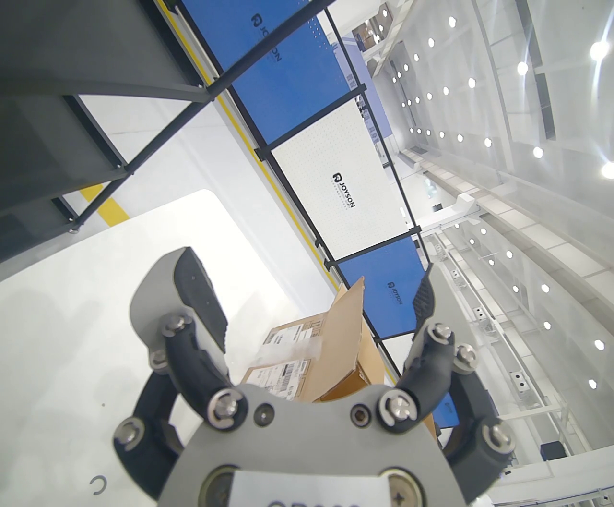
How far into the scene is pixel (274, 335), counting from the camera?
0.52 m
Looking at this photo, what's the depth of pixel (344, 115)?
2.11 m
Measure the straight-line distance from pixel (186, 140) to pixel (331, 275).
2.17 m
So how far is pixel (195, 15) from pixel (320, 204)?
2.07 m
